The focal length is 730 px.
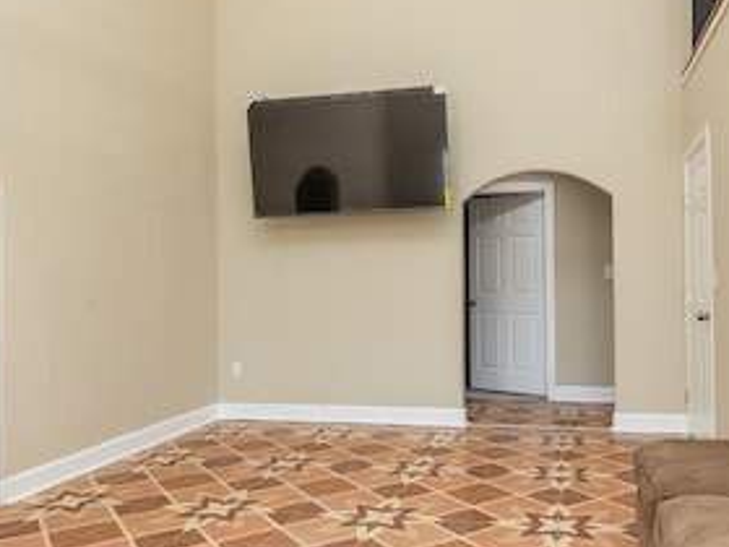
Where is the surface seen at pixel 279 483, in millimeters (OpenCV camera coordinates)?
(-453, 1169, 4147)

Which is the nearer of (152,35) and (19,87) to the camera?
(19,87)

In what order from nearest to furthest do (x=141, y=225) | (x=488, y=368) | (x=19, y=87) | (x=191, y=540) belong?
(x=191, y=540)
(x=19, y=87)
(x=141, y=225)
(x=488, y=368)

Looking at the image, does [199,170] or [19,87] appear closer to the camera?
[19,87]

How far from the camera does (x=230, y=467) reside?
454 cm

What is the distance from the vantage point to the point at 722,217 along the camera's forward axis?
11.9ft

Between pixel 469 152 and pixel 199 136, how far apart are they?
7.00ft

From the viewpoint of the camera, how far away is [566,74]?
17.7 feet

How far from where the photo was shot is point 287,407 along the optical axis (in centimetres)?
602

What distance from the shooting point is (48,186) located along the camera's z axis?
430 centimetres

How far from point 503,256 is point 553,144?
200 centimetres

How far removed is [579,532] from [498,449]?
1.66 m

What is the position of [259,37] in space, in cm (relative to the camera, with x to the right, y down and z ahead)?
(-84, -194, 610)

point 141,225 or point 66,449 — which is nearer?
point 66,449

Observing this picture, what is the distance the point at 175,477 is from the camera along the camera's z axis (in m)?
4.35

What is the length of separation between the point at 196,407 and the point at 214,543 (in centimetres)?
264

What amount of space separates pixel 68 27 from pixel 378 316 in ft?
9.50

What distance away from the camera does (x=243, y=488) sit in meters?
4.07

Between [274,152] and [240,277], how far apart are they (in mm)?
1080

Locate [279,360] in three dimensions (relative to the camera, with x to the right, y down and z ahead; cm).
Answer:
(-66, 71, 604)

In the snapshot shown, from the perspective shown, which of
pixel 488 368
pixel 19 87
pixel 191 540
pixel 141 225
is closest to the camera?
pixel 191 540

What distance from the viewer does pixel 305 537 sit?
3244mm

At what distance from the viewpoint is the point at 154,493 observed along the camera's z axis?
159 inches
